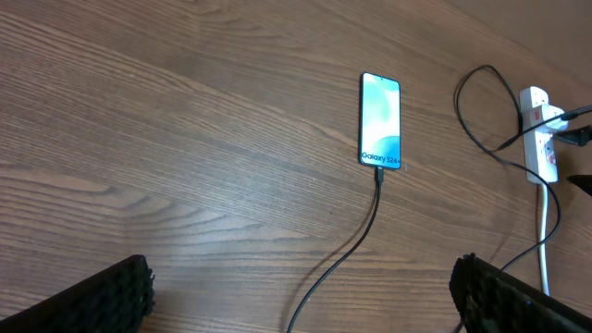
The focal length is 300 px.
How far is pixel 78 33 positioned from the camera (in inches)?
14.05

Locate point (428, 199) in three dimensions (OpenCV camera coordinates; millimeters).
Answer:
(221, 54, 502)

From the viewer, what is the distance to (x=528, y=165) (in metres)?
0.604

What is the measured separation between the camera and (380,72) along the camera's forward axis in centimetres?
51.8

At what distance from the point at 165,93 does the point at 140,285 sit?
0.337m

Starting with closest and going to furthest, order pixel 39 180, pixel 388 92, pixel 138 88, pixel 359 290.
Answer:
pixel 39 180, pixel 138 88, pixel 359 290, pixel 388 92

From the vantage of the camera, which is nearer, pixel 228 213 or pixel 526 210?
pixel 228 213

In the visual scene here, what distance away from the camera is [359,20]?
524 mm

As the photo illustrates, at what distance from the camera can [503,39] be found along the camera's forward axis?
0.670 meters

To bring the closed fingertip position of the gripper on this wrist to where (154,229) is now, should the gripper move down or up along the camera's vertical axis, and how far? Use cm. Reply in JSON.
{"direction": "down", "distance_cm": 3.9}

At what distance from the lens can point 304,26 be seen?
1.572ft

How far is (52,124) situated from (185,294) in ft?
0.792

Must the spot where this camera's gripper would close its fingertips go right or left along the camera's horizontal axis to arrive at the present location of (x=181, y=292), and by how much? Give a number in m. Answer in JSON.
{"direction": "left", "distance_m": 0.131}

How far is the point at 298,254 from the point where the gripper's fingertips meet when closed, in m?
0.318

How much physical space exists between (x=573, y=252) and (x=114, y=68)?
882 millimetres

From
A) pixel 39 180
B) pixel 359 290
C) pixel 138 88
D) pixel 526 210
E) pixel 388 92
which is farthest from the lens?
pixel 526 210

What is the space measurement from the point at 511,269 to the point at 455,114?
0.989ft

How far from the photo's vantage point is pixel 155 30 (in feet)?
1.283

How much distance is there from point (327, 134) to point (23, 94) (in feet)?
1.216

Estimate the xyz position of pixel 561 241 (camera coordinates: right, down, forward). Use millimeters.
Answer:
(541, 152, 606)

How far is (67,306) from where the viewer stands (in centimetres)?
6.5

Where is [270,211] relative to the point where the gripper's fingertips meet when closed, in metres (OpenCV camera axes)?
(-0.034, 0.025, 0.304)

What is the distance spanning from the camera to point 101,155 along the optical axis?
1.119 ft

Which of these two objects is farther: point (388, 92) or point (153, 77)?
point (388, 92)

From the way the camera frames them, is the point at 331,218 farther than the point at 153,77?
Yes

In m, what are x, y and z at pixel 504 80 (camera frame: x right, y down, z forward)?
(0.447, -0.186, 0.640)

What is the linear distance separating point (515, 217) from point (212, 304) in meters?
0.568
